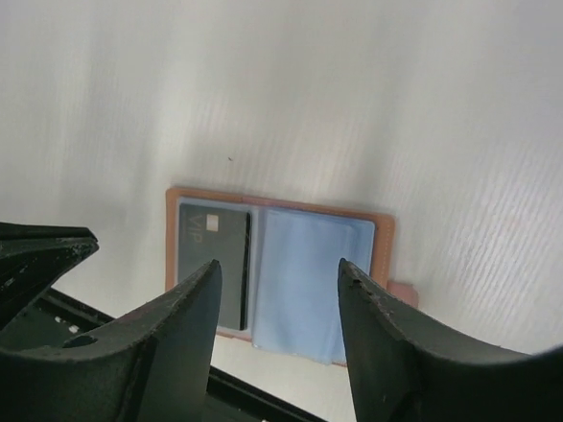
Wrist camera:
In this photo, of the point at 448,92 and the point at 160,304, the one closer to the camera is the point at 160,304.
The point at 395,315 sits 0.091 metres from the camera.
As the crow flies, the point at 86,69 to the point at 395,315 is 0.292 metres.
